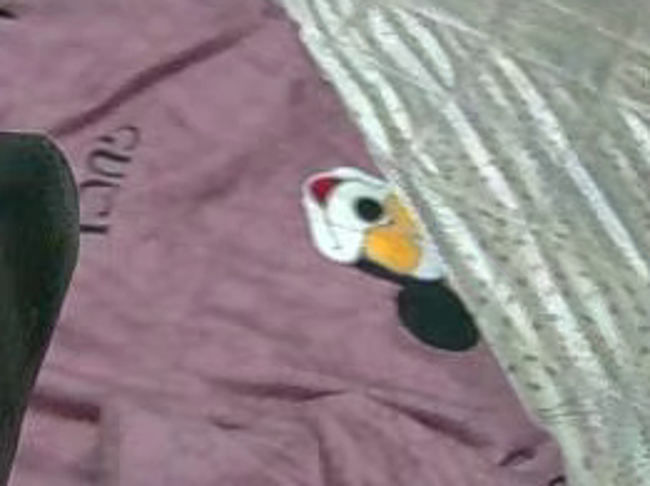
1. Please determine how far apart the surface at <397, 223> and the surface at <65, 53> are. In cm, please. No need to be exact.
22 cm.
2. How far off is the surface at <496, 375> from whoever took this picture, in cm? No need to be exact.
53 cm.
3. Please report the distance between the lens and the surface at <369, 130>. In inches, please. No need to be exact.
26 in.
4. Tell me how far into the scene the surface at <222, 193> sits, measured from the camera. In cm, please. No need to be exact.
56 cm.
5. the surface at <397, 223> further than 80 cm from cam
No.
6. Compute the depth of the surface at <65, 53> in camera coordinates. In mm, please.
599 mm.
